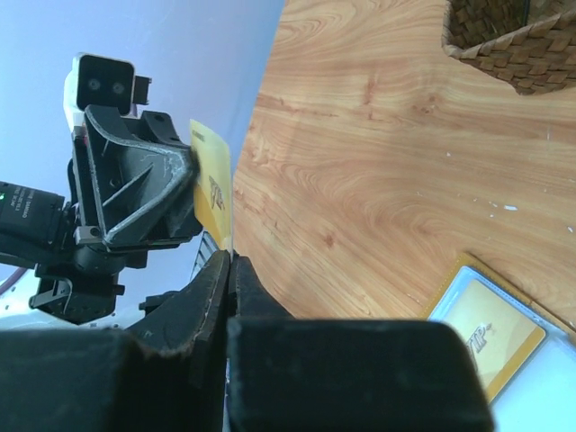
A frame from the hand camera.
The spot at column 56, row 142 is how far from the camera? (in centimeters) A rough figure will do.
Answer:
About 63 centimeters from the camera.
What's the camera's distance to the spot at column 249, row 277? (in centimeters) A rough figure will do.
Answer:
It's 12 centimeters away.
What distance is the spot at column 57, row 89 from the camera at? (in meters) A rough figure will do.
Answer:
Approximately 0.61 meters.
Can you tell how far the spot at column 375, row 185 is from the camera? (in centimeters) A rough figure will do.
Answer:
Approximately 39 centimeters.
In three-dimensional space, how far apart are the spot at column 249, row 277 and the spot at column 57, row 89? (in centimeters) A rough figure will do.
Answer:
Looks like 66 centimeters.
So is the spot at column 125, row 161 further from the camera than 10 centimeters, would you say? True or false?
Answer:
true
